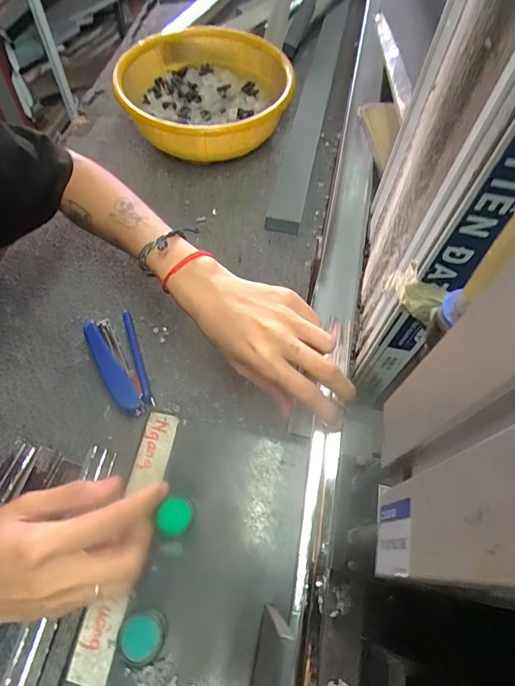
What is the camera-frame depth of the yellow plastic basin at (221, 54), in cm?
51.5
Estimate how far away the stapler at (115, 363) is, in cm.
40.4
